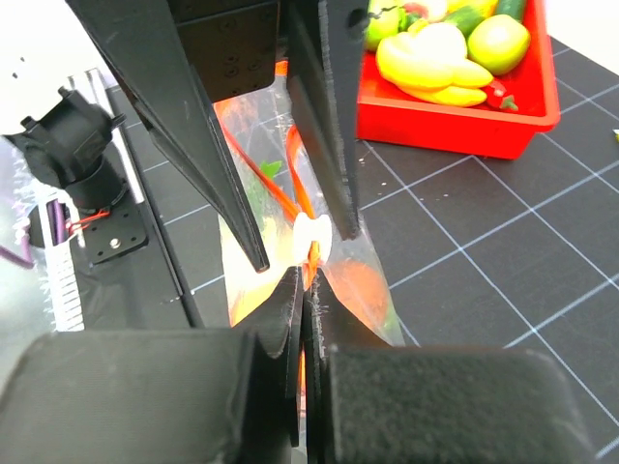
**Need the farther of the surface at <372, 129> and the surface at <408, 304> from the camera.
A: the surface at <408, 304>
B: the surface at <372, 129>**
B

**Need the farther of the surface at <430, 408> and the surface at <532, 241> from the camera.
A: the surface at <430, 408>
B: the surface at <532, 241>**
B

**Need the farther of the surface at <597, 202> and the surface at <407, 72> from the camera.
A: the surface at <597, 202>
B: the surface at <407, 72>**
B

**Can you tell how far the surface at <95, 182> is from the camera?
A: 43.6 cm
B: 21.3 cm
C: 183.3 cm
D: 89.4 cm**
A

